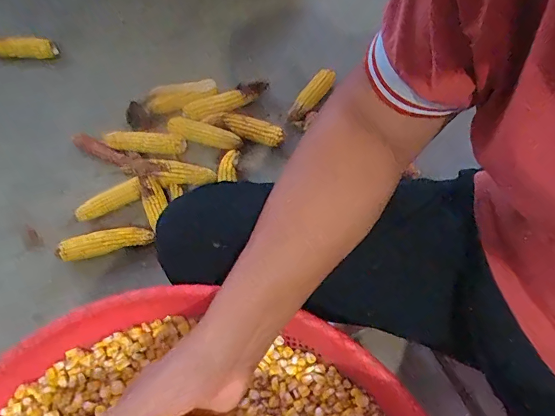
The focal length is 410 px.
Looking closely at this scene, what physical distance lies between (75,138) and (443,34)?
2.985 feet

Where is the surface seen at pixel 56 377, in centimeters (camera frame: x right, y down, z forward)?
(-20.5, 15.8, 38.0)

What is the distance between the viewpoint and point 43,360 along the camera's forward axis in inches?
14.67

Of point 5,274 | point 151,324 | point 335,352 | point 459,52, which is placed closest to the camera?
point 459,52

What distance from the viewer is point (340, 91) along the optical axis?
1.137ft

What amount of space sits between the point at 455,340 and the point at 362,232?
0.171 m

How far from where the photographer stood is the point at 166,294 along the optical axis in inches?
14.55

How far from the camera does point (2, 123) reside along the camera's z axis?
41.82 inches

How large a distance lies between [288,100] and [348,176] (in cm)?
80.4

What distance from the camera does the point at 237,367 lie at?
0.296 meters

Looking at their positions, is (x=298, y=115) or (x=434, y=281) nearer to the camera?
(x=434, y=281)

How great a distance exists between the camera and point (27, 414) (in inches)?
14.39

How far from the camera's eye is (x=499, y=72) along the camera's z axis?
9.67 inches

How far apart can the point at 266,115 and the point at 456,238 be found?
73.1cm

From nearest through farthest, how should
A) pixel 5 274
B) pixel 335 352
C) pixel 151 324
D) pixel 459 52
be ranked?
pixel 459 52, pixel 335 352, pixel 151 324, pixel 5 274

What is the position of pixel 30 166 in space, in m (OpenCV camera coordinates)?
(-0.616, -0.103, 1.018)

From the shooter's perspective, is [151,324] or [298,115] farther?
[298,115]

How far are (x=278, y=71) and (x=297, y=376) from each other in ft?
2.779

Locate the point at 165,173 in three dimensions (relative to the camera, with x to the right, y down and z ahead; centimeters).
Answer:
(-23.7, -7.2, 86.4)

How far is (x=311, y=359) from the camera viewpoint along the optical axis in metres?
0.379

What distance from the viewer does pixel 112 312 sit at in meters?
0.376

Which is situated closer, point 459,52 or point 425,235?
point 459,52

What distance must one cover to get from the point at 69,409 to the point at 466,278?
397 millimetres
